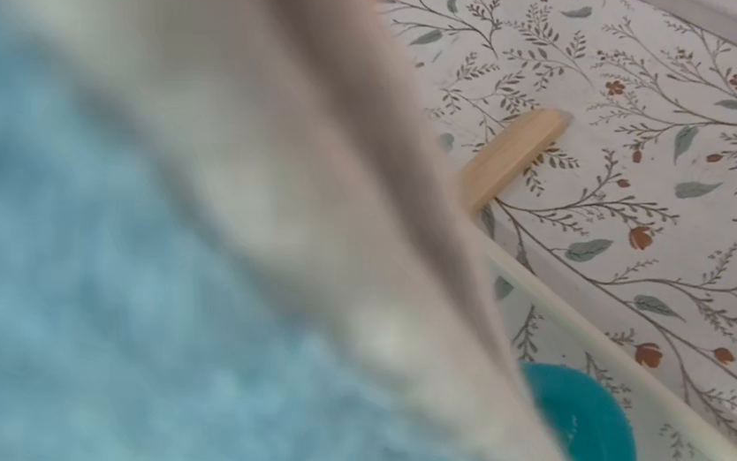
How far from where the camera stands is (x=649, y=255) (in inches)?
13.57

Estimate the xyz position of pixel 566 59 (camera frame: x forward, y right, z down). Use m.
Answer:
(0.457, 0.162, -0.131)

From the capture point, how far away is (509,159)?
0.414 metres

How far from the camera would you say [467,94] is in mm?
477

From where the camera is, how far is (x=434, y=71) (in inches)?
19.83

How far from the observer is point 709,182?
1.156ft

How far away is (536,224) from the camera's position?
0.389m

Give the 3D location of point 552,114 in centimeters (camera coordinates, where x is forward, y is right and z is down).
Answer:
(42.1, 13.8, -8.1)

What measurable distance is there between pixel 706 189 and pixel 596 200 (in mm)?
74

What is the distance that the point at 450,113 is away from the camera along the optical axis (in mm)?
473

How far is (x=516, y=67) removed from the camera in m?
0.472

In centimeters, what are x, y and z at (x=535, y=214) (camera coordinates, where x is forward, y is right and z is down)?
(39.3, 11.6, -1.1)

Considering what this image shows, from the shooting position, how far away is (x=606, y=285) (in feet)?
1.139

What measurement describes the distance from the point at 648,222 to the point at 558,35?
0.192m
